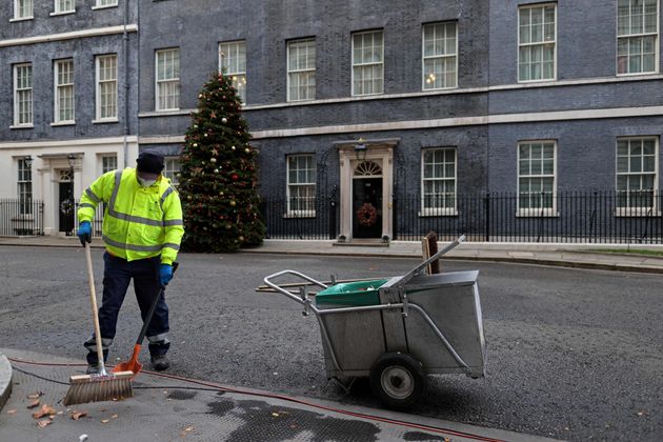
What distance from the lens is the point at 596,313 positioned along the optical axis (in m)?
7.23

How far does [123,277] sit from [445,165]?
15351 mm

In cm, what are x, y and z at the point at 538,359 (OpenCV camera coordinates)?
(196, 131, 510)

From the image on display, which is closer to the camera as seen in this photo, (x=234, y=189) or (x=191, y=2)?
(x=234, y=189)

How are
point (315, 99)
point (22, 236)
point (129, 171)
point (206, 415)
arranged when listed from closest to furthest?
1. point (206, 415)
2. point (129, 171)
3. point (315, 99)
4. point (22, 236)

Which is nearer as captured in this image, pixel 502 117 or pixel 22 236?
pixel 502 117

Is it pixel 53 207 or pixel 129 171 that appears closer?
pixel 129 171

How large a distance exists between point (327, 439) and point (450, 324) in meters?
1.15

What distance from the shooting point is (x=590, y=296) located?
339 inches

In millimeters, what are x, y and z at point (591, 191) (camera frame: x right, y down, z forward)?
(8165, -940, 16906)

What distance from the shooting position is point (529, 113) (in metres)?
17.5

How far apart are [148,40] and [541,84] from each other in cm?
1572

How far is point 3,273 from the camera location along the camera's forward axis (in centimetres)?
1126

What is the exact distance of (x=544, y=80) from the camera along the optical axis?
57.7 feet

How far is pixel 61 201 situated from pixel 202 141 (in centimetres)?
1047

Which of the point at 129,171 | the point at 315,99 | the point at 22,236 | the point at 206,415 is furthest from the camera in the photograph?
the point at 22,236

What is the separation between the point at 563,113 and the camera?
17.2 metres

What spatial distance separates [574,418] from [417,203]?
1517 centimetres

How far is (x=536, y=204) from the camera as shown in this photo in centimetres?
1750

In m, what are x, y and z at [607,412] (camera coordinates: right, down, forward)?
(1.97, 1.37, 3.86)

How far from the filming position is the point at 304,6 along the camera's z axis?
20266 mm

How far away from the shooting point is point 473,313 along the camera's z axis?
3734 mm

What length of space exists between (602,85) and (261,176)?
1214cm
